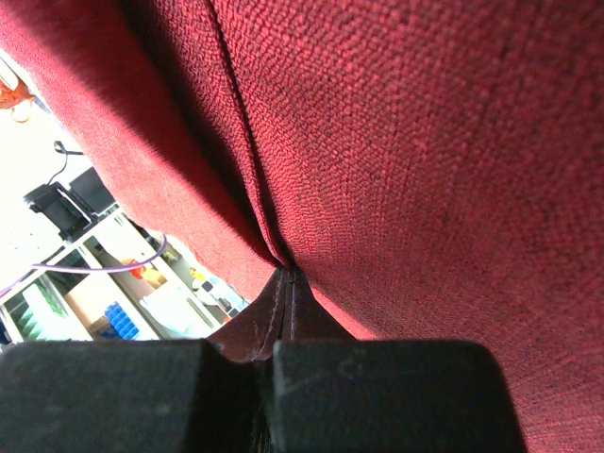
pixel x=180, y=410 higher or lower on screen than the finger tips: lower
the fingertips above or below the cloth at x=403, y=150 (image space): below
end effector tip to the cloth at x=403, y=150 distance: 10 cm
